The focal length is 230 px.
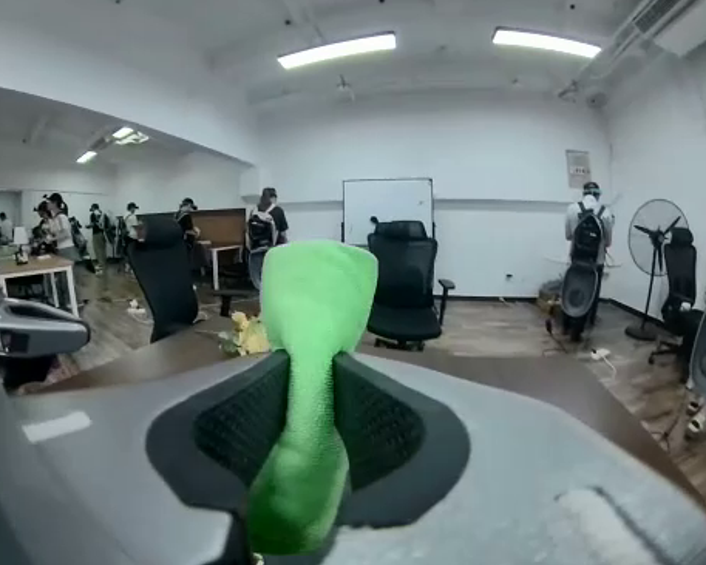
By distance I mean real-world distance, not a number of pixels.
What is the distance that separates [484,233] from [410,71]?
8.033ft

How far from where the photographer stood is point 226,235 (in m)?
3.902

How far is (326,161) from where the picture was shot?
10.548ft

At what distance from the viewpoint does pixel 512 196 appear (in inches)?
113.81

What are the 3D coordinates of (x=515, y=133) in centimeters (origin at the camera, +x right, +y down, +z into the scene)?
(239.6, -196.1, 263.4)

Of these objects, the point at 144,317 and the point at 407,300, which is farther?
the point at 144,317

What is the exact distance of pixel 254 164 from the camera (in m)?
3.219

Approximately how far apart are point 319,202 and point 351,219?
739 mm

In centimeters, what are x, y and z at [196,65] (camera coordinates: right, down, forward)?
(-183.8, -260.5, 168.2)

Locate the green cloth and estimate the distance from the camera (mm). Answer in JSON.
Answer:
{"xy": [317, 301], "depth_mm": 112}

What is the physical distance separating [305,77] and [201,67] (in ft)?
4.711

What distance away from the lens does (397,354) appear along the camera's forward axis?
662 mm

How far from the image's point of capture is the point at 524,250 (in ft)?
10.117

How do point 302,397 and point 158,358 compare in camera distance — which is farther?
point 158,358

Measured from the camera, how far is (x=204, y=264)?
3730 mm

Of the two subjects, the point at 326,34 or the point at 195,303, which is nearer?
the point at 195,303

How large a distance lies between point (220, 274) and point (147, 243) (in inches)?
117.28

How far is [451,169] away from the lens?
294.5 cm
